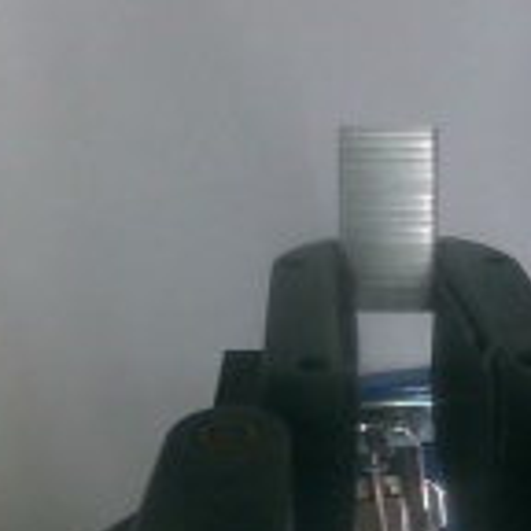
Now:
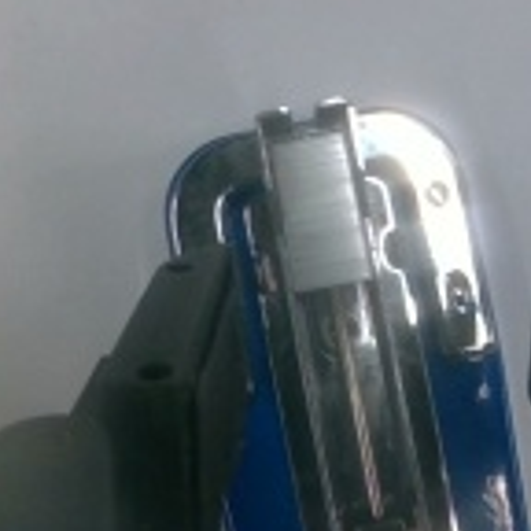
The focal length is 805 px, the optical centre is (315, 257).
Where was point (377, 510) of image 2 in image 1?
out of view
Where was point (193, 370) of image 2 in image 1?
on the gripper
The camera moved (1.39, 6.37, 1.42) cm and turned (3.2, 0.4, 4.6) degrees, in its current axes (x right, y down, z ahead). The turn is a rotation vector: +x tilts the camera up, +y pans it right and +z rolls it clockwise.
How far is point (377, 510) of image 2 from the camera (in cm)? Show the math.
Match in image 1: out of view, so can't triangulate
Depth ≈ 12.3 cm
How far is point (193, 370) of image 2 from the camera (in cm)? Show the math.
Match in image 1: it moves with the camera, so can't triangulate
Depth ≈ 7.5 cm
